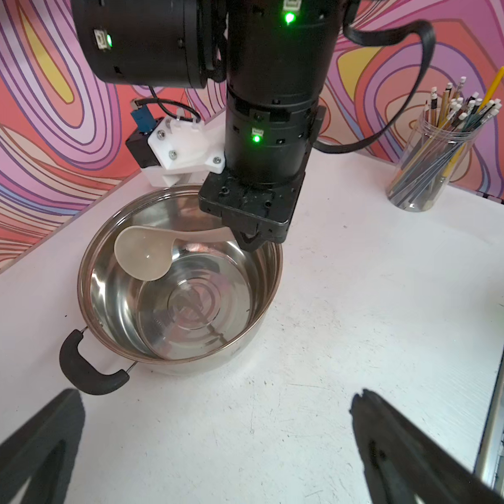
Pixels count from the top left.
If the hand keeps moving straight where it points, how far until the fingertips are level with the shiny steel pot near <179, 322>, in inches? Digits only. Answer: 10.9
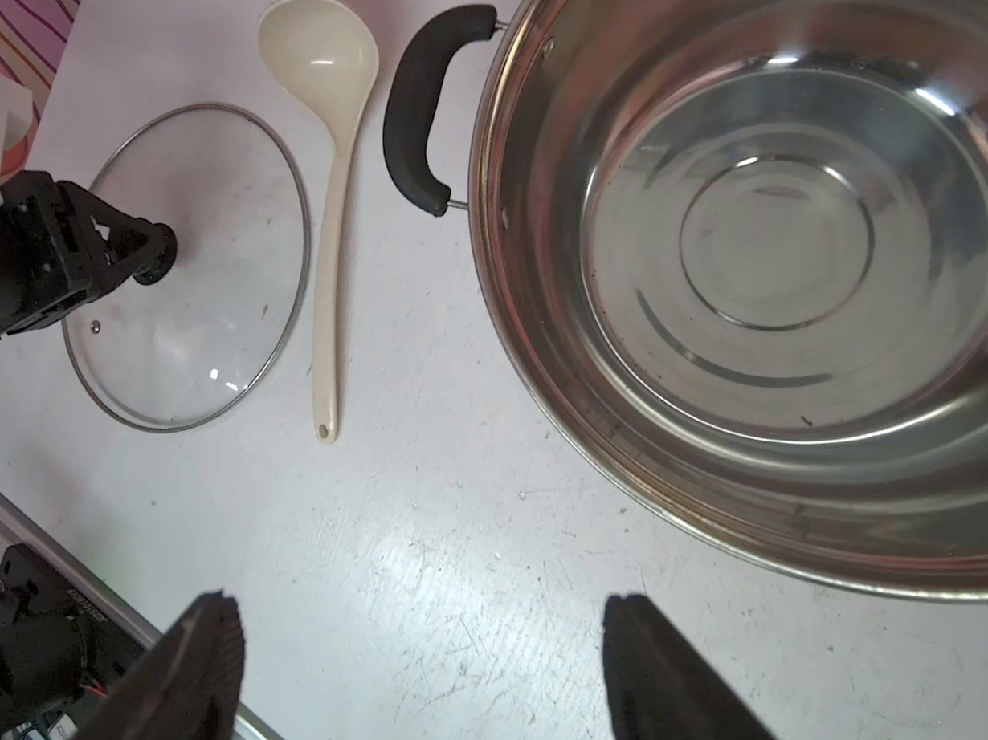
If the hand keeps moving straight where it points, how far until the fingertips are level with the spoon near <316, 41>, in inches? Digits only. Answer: 15.2
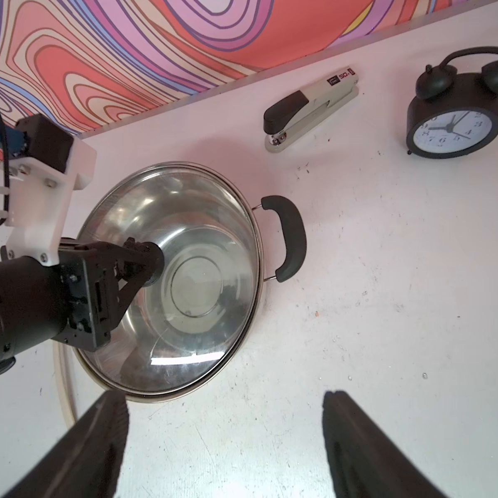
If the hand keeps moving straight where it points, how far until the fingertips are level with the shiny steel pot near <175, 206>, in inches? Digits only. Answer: 12.9
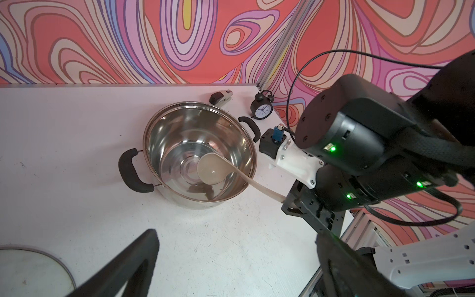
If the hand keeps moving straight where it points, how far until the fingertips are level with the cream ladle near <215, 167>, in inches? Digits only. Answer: 10.8
